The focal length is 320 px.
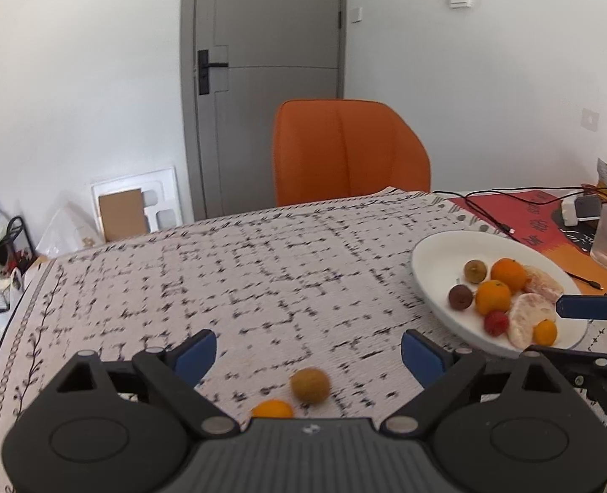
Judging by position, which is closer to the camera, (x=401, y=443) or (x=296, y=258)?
(x=401, y=443)

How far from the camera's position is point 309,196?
696 mm

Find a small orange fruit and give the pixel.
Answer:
(272, 409)

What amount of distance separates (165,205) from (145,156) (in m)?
0.28

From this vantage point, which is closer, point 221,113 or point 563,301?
point 563,301

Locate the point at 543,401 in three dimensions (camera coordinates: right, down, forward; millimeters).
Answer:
(59, 38, 53)

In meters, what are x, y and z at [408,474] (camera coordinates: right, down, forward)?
(0.018, 0.040, 0.042)

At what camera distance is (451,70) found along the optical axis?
3.037 feet

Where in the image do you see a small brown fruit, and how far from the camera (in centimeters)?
[310,385], 19.2 centimeters

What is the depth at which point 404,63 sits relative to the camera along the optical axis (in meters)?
1.14

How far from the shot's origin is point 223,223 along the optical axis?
441 mm

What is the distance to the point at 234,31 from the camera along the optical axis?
1.26 metres

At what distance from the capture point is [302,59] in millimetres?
1463

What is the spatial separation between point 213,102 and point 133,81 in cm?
43.3

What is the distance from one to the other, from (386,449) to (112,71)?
166.5 centimetres

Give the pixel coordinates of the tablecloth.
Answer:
(246, 281)

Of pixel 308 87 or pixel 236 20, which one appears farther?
pixel 308 87

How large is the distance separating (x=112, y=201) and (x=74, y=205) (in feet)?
0.80

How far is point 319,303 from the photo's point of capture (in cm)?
28.8

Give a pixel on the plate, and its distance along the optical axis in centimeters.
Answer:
[435,252], 32.2 centimeters

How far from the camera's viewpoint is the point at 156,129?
4.437 feet
